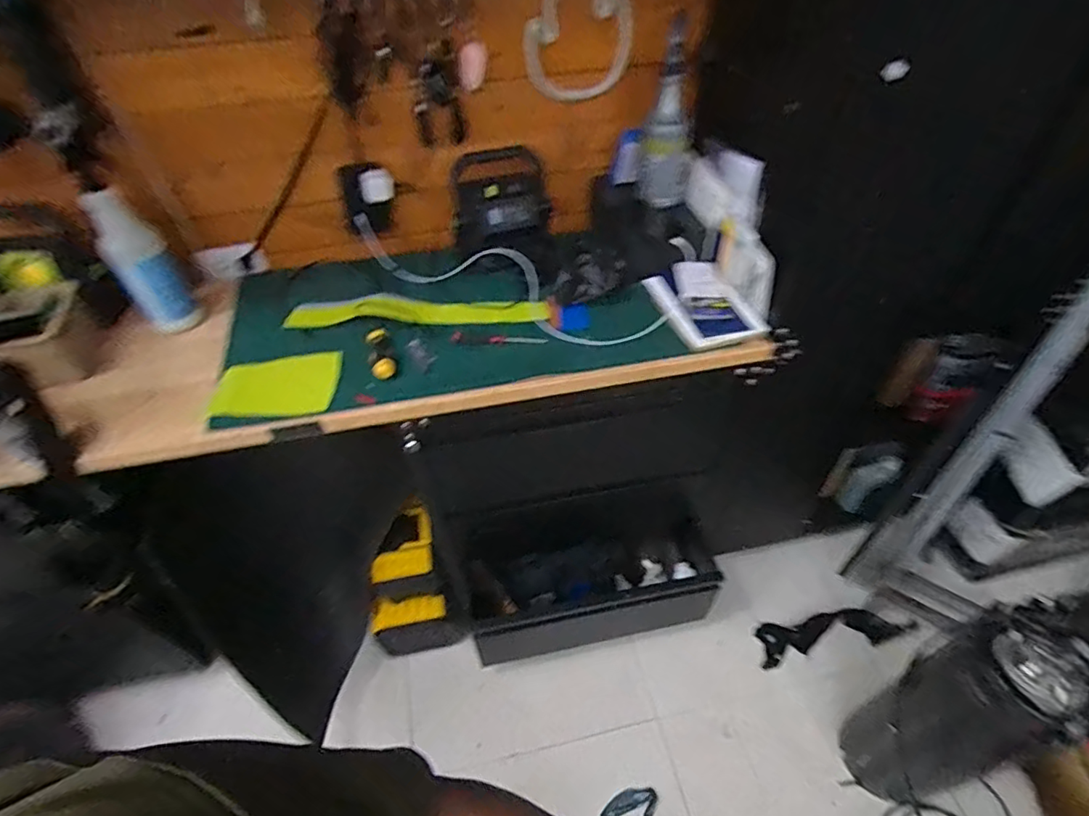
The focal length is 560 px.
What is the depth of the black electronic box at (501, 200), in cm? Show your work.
Endpoints: (501, 147), (501, 244)
Physical size ≈ 18.8 cm
Size in pixels = 244 - 147 = 97 px
Depth = focal length × physical size / size in pixels = 560 × 18.8 / 97 = 108.5 cm
